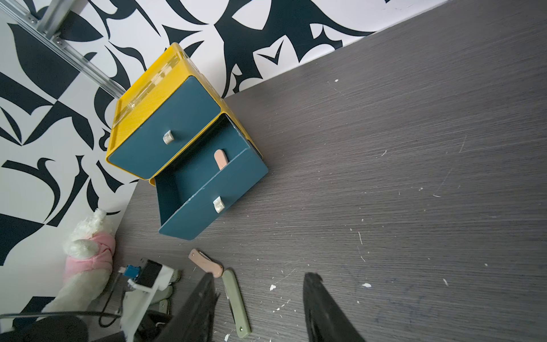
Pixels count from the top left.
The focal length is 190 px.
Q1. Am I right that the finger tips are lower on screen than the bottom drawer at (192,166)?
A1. Yes.

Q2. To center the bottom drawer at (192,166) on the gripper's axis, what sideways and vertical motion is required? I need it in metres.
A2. Go 0.15 meters to the left and 0.08 meters down.

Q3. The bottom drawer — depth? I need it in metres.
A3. Looks like 0.40 meters.

